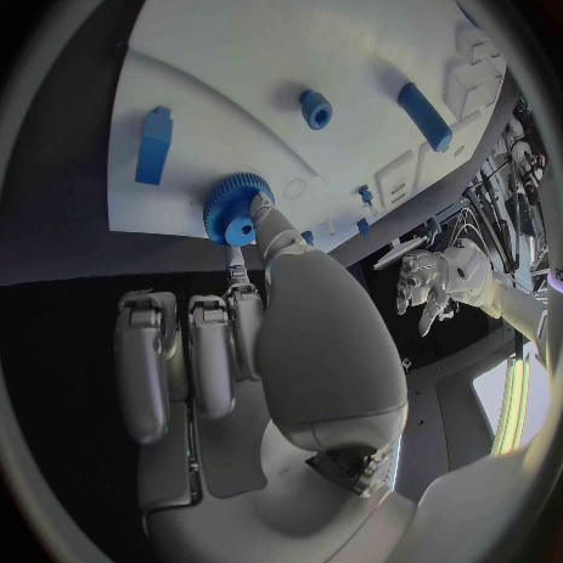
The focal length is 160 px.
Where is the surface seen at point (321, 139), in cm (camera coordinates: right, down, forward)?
(2.6, -7.3, 8.9)

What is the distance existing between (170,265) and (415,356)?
3.331m

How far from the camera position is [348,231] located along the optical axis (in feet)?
0.996

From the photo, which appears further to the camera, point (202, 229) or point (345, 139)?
point (202, 229)

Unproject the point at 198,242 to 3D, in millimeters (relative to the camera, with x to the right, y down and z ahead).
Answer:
(-91, -34, 165)

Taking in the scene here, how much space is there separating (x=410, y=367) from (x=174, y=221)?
3310 millimetres

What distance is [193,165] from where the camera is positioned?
0.277 ft

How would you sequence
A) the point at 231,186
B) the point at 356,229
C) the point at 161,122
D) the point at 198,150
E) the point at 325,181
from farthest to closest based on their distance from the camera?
the point at 356,229
the point at 325,181
the point at 231,186
the point at 198,150
the point at 161,122

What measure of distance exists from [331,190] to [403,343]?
120.90 inches

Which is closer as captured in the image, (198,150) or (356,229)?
(198,150)

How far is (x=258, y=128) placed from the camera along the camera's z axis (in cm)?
8.0

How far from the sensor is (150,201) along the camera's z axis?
8.9cm

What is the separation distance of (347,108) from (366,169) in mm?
93

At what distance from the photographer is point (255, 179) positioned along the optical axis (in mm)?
109

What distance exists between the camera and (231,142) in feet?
0.270

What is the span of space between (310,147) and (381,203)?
20.9 centimetres

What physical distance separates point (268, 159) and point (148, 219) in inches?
4.04

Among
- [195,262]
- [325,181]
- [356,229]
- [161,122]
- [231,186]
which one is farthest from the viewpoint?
[356,229]

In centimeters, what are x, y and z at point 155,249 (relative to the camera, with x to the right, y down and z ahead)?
(-13.2, -2.6, 13.9)

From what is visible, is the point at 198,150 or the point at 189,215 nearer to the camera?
the point at 198,150

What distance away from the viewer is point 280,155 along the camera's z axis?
104 millimetres

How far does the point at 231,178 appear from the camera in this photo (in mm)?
104

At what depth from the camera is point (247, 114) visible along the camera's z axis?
7.1 centimetres
